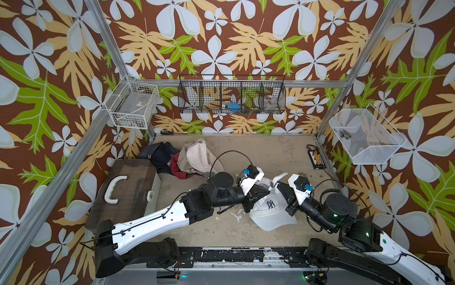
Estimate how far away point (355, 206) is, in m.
0.422
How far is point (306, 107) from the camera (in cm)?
109.4
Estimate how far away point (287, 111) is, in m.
1.124
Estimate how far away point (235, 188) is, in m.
0.559
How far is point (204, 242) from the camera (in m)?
0.809
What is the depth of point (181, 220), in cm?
46.0
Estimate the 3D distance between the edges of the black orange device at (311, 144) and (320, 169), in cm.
19.0
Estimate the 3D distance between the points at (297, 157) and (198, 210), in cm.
82.4
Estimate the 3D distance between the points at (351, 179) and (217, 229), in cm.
76.2
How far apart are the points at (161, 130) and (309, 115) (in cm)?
103.0
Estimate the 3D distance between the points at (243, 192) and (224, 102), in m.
0.625
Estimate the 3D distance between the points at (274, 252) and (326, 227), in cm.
38.9
